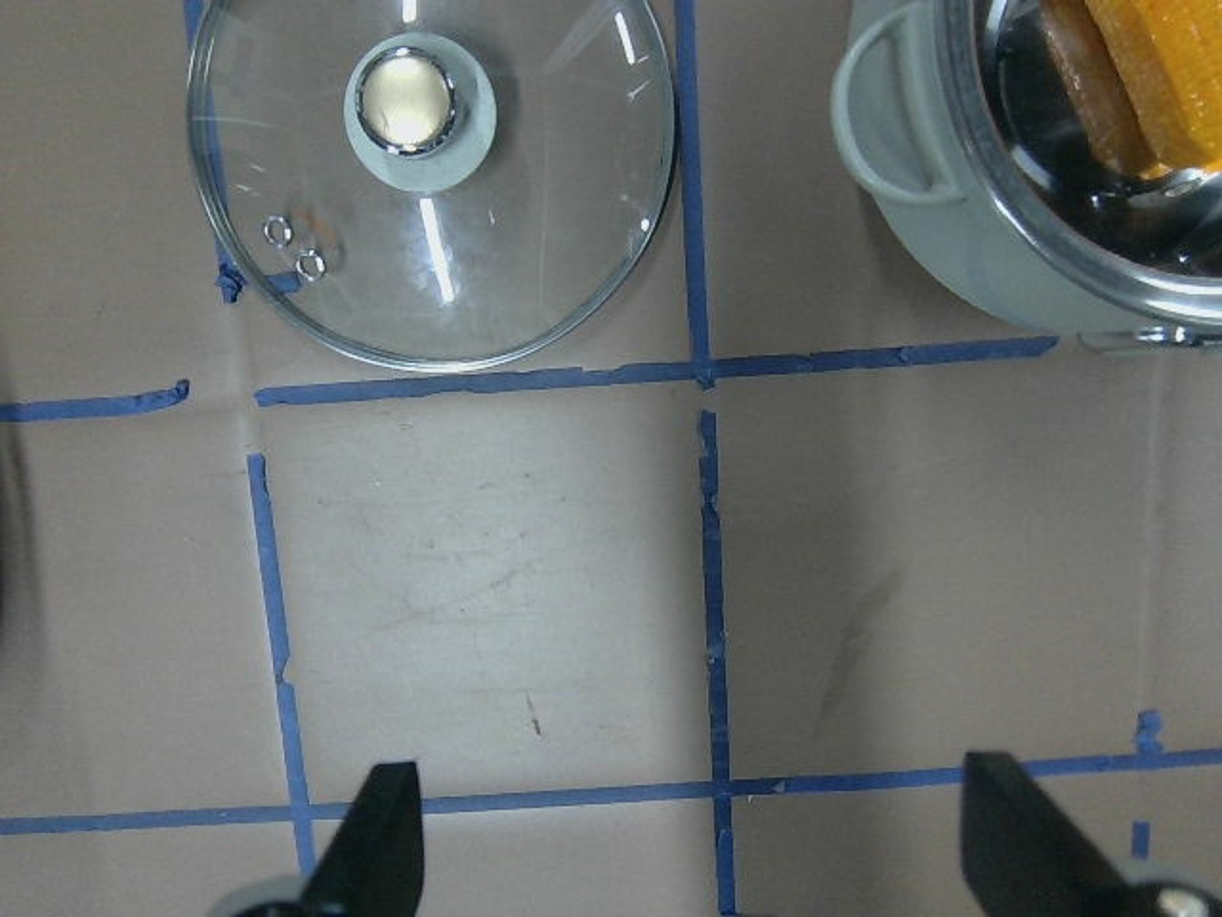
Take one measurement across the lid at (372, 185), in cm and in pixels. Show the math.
True size ≈ 23.4 cm
Edges: (199, 185), (667, 185)
Size in pixels = 667 - 199 = 468 px
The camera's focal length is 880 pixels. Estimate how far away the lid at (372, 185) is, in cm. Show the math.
Depth = focal length · true size / size in pixels = 880 · 23.4 / 468 = 44.0 cm
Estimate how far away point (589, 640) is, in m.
0.483
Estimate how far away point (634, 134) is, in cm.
43.7
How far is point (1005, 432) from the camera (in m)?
0.461
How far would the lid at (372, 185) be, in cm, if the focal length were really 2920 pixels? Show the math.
Depth = focal length · true size / size in pixels = 2920 · 23.4 / 468 = 146.0 cm
